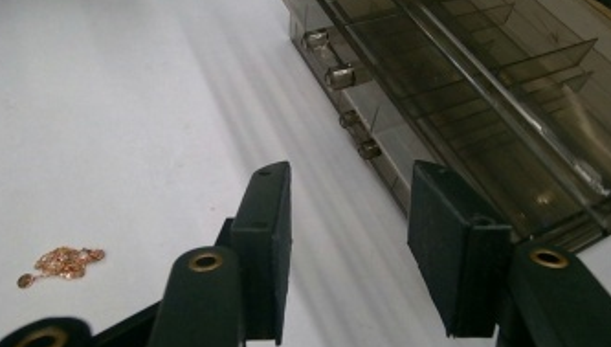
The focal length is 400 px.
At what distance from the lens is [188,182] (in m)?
0.238

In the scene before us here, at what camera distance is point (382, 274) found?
215mm

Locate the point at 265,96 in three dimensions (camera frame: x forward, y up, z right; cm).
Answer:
(27.9, 5.4, -2.8)

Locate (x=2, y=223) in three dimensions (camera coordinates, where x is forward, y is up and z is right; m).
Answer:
(0.219, -0.027, -0.164)

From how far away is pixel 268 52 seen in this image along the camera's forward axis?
0.302 m

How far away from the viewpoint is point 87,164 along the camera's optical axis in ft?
0.790

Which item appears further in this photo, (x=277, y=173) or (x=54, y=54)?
(x=54, y=54)

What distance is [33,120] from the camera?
0.256 m

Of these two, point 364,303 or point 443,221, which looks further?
point 364,303

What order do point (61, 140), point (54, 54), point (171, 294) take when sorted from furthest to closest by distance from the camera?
1. point (54, 54)
2. point (61, 140)
3. point (171, 294)

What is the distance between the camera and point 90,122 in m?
0.257

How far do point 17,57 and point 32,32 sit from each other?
1.08 inches

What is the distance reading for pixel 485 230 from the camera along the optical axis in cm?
7.0

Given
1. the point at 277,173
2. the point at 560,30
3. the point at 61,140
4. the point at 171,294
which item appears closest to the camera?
the point at 171,294

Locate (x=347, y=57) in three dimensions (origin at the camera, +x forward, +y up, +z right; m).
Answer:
(0.175, 0.051, 0.019)

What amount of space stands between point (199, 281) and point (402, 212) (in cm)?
18.6

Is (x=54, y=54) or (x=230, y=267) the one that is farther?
(x=54, y=54)

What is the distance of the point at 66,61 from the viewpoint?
28.4cm

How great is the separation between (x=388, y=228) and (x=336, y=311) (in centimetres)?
5.6

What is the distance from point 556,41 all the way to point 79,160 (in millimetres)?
296

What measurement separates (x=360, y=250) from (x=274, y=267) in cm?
15.4

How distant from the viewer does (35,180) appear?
0.233m

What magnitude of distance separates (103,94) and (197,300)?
0.826 ft
